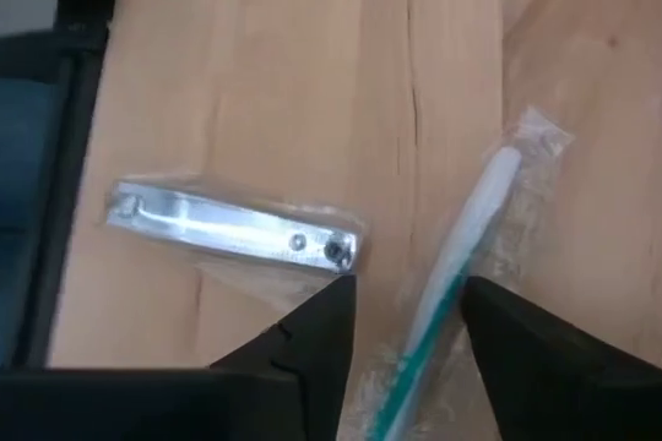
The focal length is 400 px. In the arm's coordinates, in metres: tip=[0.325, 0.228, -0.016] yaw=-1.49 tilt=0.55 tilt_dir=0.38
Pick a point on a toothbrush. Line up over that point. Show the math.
Toothbrush: pixel (486, 201)
Where the gripper would land: (421, 290)
Error right in the image ~ 0.018 m
Error up in the image ~ 0.022 m
Image right, in the arm's axes = (cos(yaw), sin(yaw)) = (cos(-1.49), sin(-1.49)) = (0.081, -0.997)
Image up, in the arm's axes = (-sin(yaw), cos(yaw)) = (0.997, 0.081)
Move = error right * image right + error up * image up = 0.018 * (0.081, -0.997) + 0.022 * (0.997, 0.081) = (0.023, -0.016) m
Target = tip + move = (0.325, 0.228) + (0.023, -0.016) = (0.348, 0.212) m
Distance to move = sqrt(0.023**2 + (-0.016)**2) = 0.028 m
Lined up before moving (within 0.02 m)? 0.028 >= 0.02, so no
